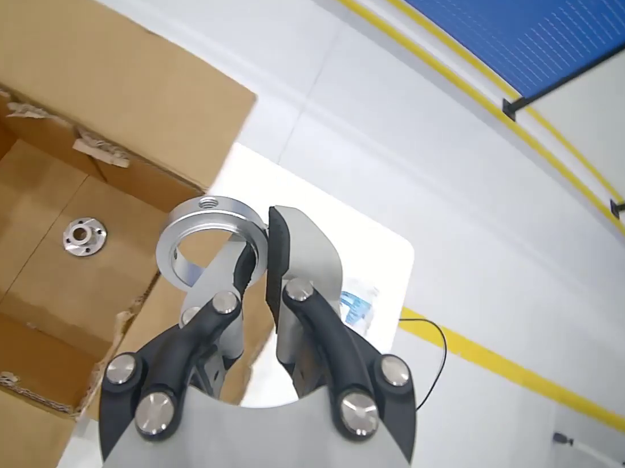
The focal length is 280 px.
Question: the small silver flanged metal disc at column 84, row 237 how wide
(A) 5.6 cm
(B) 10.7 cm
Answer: (A) 5.6 cm

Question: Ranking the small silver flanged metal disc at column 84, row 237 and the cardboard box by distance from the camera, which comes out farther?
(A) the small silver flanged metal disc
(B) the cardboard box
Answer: (A) the small silver flanged metal disc

